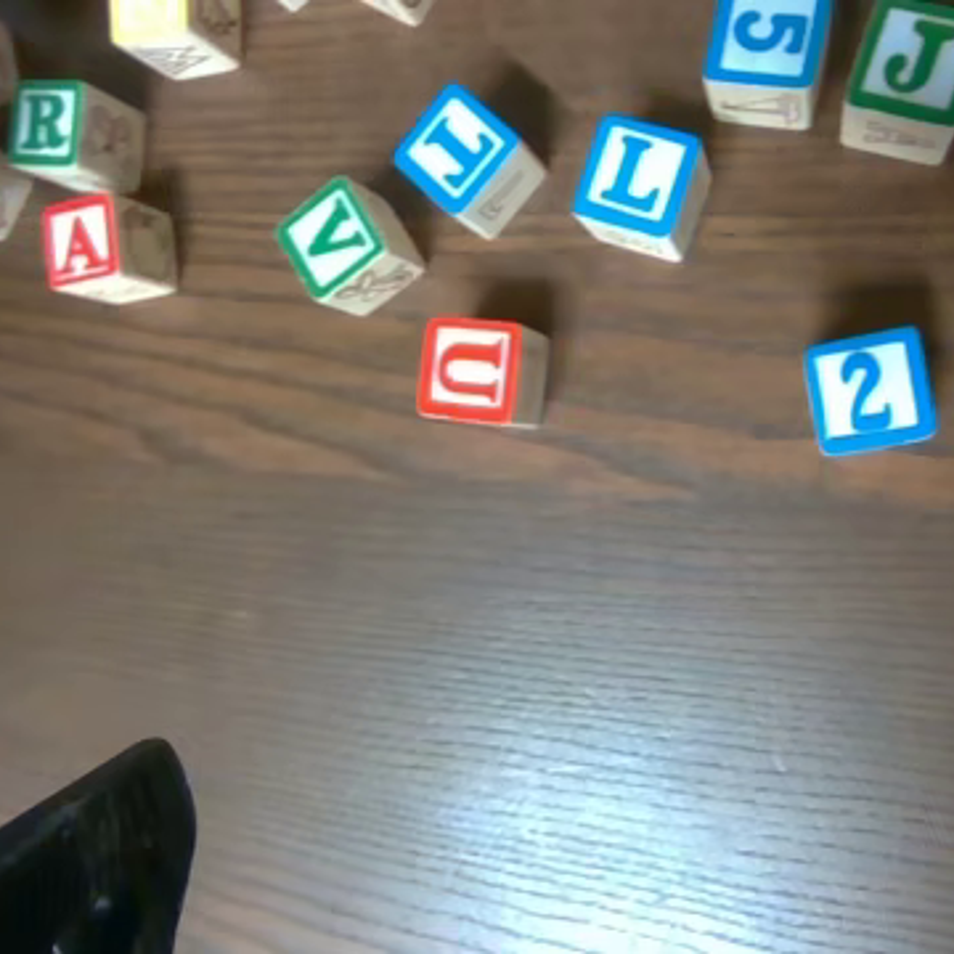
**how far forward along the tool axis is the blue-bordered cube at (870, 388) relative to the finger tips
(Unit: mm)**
144 mm

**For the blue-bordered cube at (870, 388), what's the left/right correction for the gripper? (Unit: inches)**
right: 3.0 in

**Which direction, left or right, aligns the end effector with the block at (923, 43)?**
right

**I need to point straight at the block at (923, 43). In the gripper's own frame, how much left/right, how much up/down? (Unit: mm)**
right: 89 mm, up: 81 mm

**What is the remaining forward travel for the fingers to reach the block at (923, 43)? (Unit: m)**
0.177 m

